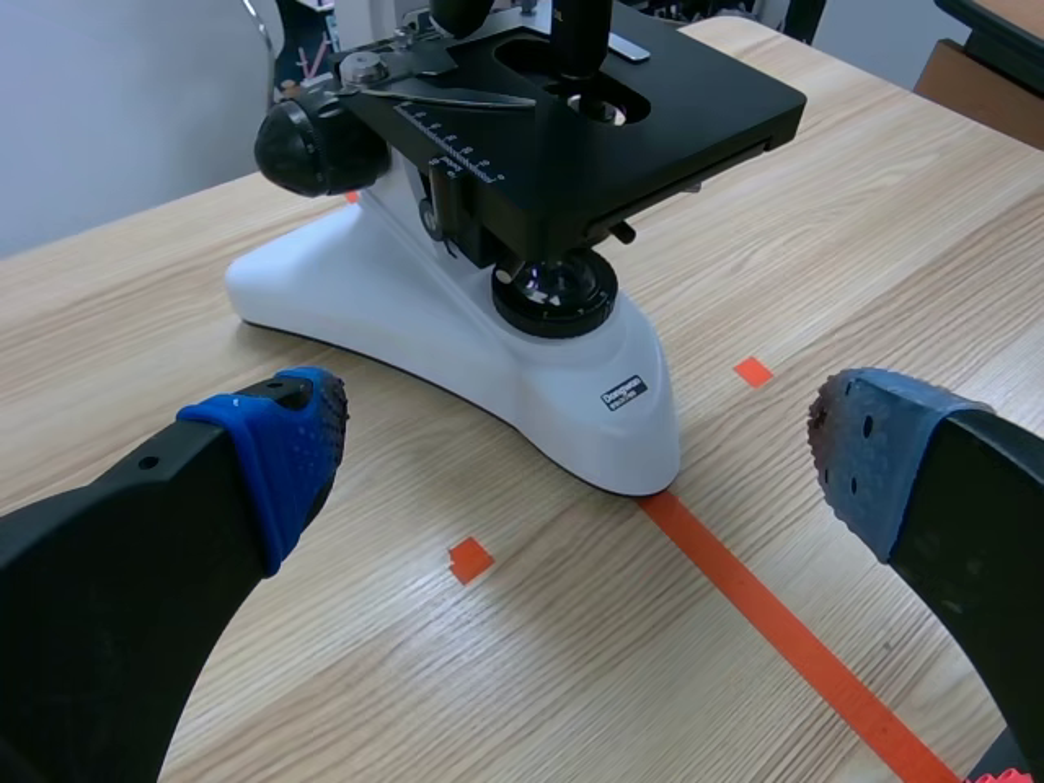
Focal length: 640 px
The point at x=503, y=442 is 0.0 centimeters above the table.
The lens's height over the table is 30.7 centimeters.
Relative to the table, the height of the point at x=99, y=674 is 23.3 centimeters.
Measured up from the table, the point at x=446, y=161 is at 18.2 centimeters.
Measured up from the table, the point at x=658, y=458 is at 3.1 centimeters.
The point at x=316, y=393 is 22.3 centimeters above the table.
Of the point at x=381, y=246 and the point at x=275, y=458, the point at x=275, y=458 is higher.
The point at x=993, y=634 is 22.4 centimeters above the table.
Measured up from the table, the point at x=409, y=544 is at 0.0 centimeters.
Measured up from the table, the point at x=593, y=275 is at 9.0 centimeters.
